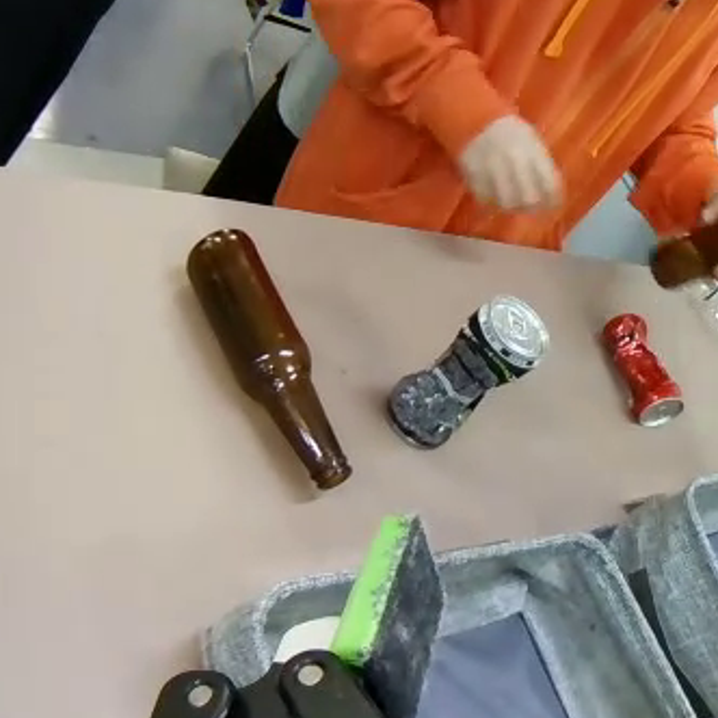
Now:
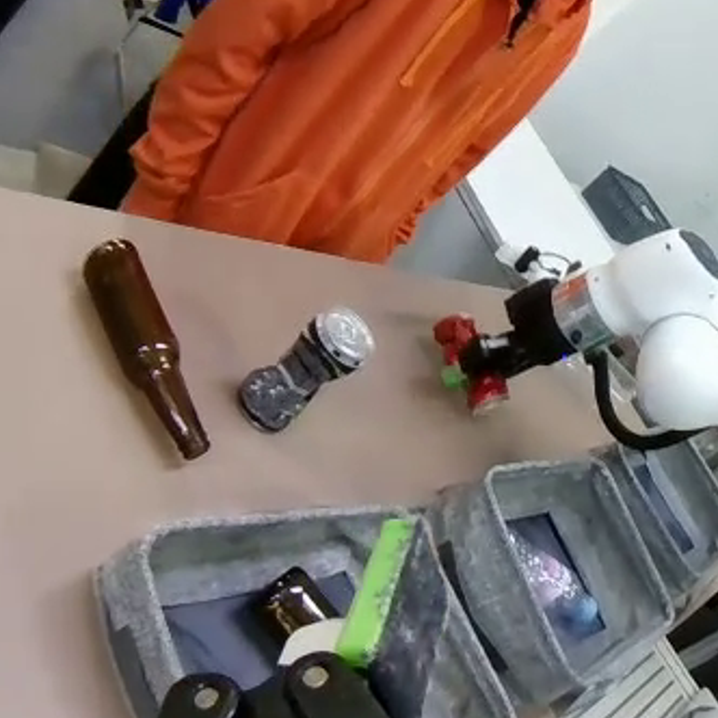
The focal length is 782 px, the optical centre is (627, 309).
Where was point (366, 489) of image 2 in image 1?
[545, 514]
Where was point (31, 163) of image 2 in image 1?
[158, 169]
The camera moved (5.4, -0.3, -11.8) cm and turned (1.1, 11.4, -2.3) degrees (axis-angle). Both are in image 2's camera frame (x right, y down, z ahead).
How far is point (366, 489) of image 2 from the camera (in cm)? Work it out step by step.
Same point in image 1: (545, 514)
Lens distortion: too large to triangulate
Depth by eye ≈ 71.6 cm
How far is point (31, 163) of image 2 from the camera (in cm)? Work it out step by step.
Same point in image 1: (158, 169)
Lens distortion: too large to triangulate
Depth by eye ≈ 151.5 cm
